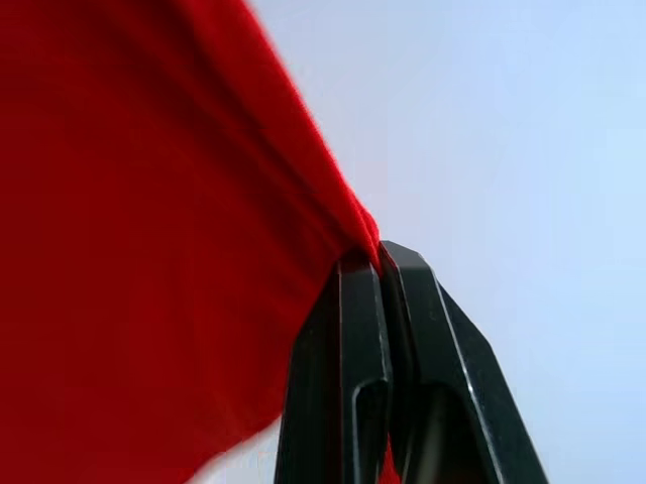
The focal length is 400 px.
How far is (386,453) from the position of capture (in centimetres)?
6.9

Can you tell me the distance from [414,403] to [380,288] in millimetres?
21

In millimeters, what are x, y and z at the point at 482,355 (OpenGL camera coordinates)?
(26, -19, -64)

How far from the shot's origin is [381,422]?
62 mm

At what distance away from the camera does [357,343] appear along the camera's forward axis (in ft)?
0.206

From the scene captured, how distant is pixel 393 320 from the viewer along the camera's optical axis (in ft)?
0.227

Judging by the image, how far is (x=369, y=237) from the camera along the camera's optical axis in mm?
76

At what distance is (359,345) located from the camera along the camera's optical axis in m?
0.062

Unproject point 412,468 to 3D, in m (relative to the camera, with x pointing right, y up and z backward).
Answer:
(0.015, -0.038, -0.064)

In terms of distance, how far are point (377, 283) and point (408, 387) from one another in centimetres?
2.0

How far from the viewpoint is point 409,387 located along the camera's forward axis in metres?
0.061

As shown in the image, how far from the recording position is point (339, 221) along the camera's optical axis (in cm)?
8.1

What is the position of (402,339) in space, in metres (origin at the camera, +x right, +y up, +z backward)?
(0.013, -0.016, -0.065)

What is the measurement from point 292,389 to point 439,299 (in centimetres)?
3.0

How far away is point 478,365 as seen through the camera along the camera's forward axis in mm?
62
